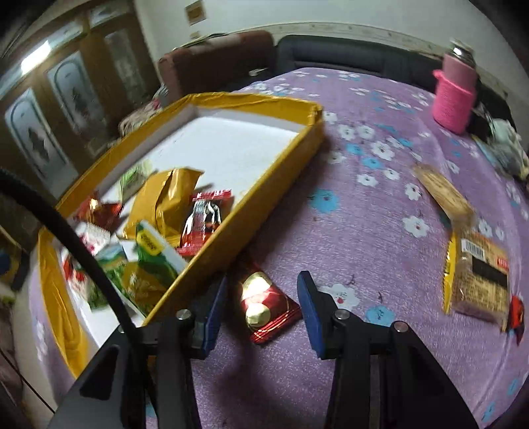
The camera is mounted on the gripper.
Prompt: Teleop here, how wide is the red-and-gold packet seen at (268, 310) so I can set the jaws (cm)? Reply in plain English.
Response: Around 2.7 cm, I'd say.

